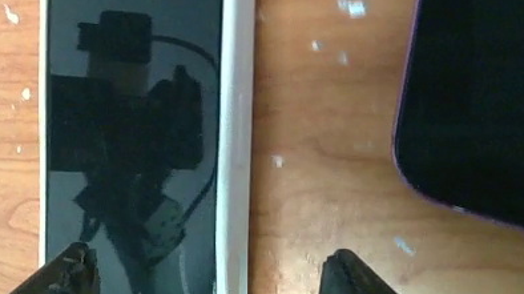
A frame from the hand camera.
Is it true that the black phone near (514, 132) is anywhere but the left half of the image?
Answer:
yes
With pixel columns counted from the left edge, is the centre column minus the black phone near (514, 132)'s column negative or positive?
Answer:
negative
